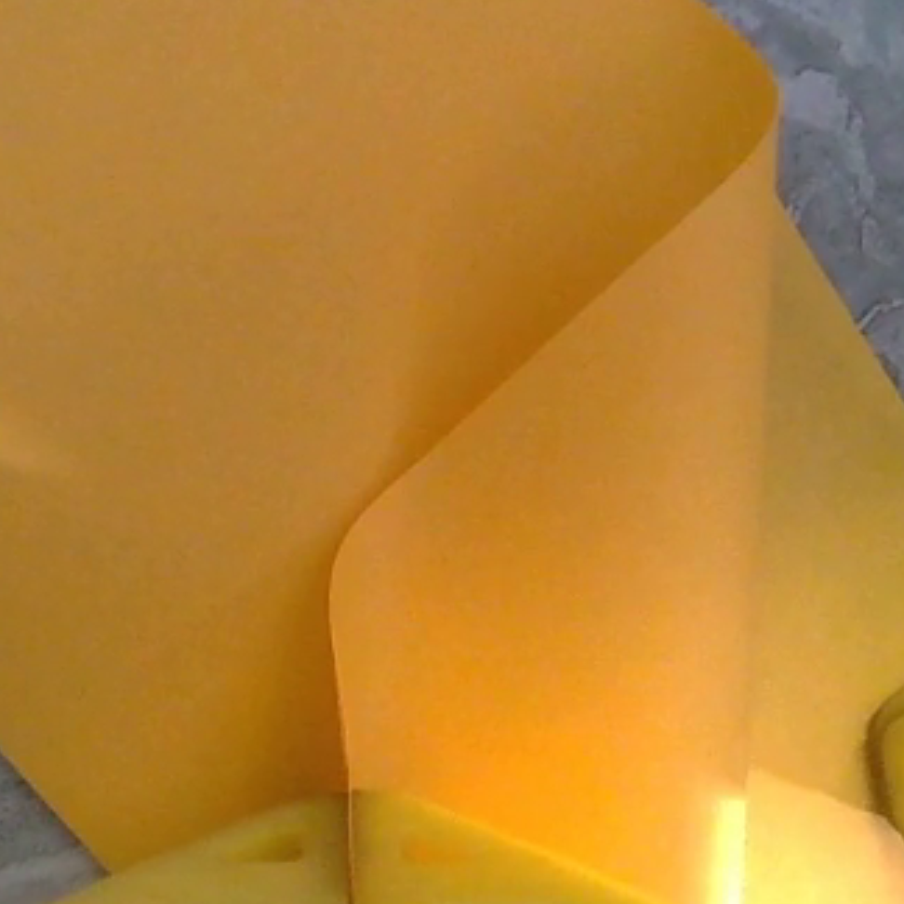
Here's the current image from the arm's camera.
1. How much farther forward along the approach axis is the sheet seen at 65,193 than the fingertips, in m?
0.021
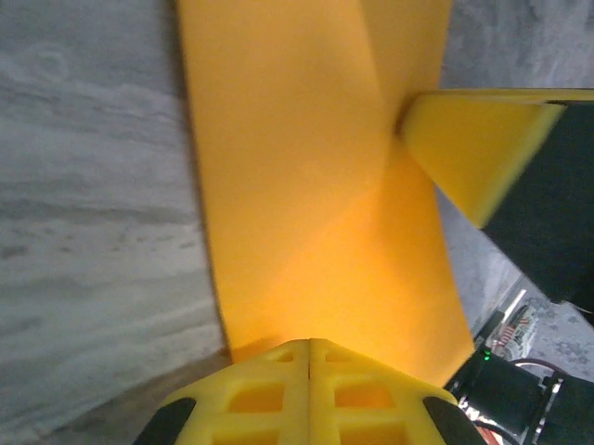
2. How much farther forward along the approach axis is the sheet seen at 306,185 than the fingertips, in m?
0.018
